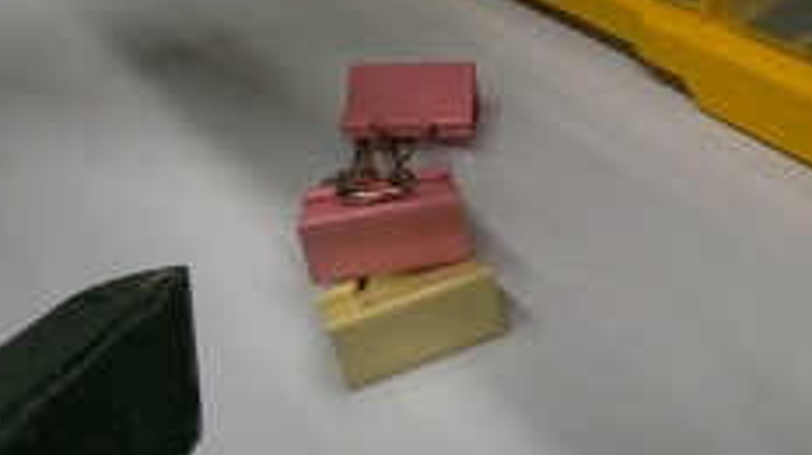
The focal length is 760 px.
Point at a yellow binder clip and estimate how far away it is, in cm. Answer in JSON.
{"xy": [418, 323], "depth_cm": 18.2}
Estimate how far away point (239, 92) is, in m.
0.28
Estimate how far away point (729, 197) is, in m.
0.22
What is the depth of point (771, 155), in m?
0.23
